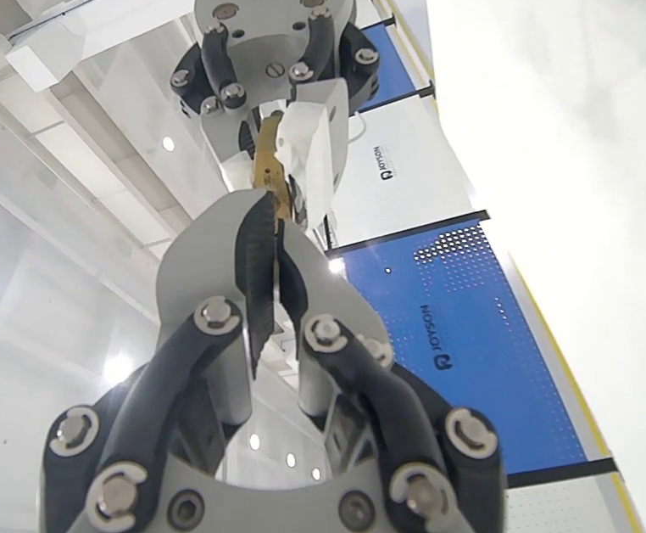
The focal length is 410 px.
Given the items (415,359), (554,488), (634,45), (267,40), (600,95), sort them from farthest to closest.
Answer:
(415,359)
(554,488)
(600,95)
(634,45)
(267,40)

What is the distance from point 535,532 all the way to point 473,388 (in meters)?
0.637

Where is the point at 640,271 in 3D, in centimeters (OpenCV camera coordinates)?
(21.0, 0.3, 28.0)

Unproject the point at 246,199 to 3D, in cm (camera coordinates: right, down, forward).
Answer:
(-2.2, -1.9, 11.6)

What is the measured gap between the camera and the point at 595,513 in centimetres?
181.8

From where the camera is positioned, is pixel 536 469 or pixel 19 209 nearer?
pixel 536 469

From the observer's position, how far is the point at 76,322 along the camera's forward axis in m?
3.242

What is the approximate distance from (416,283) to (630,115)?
7.897ft

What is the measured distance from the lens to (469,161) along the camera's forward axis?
0.617m

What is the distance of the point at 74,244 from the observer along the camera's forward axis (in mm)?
3364

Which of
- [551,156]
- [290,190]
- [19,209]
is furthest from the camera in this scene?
[19,209]

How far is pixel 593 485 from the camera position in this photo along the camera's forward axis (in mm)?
1869

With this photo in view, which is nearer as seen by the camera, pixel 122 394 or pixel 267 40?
pixel 122 394

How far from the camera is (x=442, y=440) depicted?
0.253 feet

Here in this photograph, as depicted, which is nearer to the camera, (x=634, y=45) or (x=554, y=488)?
(x=634, y=45)

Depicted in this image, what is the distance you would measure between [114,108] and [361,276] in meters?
3.201

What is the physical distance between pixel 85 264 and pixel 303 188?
389.9 centimetres

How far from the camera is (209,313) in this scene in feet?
0.288

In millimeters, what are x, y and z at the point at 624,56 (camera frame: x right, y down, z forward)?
(171, -118, 225)

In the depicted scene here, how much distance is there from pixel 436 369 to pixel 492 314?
452 mm

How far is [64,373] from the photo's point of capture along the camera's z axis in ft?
10.060

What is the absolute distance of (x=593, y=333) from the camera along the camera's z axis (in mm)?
378

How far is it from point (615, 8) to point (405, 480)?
0.277 meters
